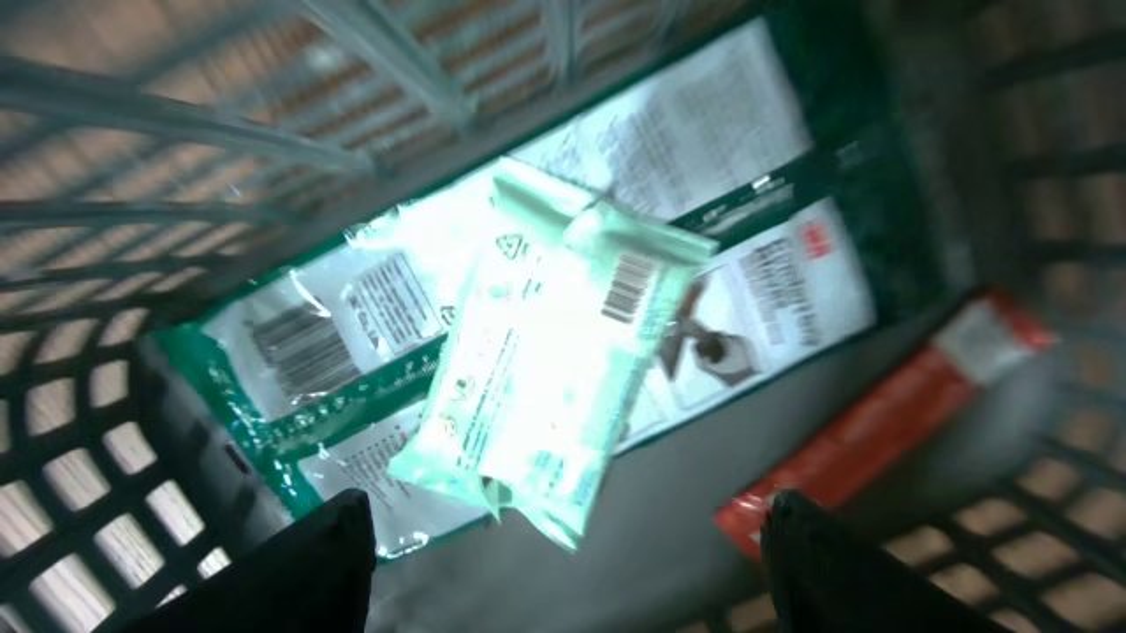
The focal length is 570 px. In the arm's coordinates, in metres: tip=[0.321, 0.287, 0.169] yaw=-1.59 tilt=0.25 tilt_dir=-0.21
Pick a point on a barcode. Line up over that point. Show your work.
Barcode: at (636, 271)
Spot straight below the gripper: (550, 338)
Offset right in the picture ≈ 0.033 m
Offset up in the picture ≈ 0.026 m
Picture right, in the arm's axes = (cos(yaw), sin(yaw)) = (cos(-1.59), sin(-1.59)) = (-0.019, -1.000)
Picture up, in the arm's axes = (-sin(yaw), cos(yaw)) = (1.000, -0.019)
Move = offset right × picture right + offset up × picture up = 0.033 × (-0.019, -1.000) + 0.026 × (1.000, -0.019) = (0.025, -0.033) m
Goal = tip + move = (0.321, 0.287) + (0.025, -0.033) = (0.346, 0.254) m
Length of the move = √(0.025² + (-0.033)²) = 0.041 m
Lined up before the move (within 0.02 m)? 0.041 ≥ 0.02, so no
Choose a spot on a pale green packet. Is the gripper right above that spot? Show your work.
Pale green packet: at (569, 306)
Spot straight below the gripper: (550, 338)
Offset right in the picture ≈ 0.008 m
Offset up in the picture ≈ 0.012 m
Picture right, in the arm's axes = (cos(yaw), sin(yaw)) = (cos(-1.59), sin(-1.59)) = (-0.019, -1.000)
Picture up, in the arm's axes = (-sin(yaw), cos(yaw)) = (1.000, -0.019)
Move = offset right × picture right + offset up × picture up = 0.008 × (-0.019, -1.000) + 0.012 × (1.000, -0.019) = (0.012, -0.008) m
Goal = tip + move = (0.321, 0.287) + (0.012, -0.008) = (0.333, 0.279) m
Length of the move = √(0.012² + (-0.008)²) = 0.014 m
Lined up (within 0.02 m)? 0.014 < 0.02, so yes
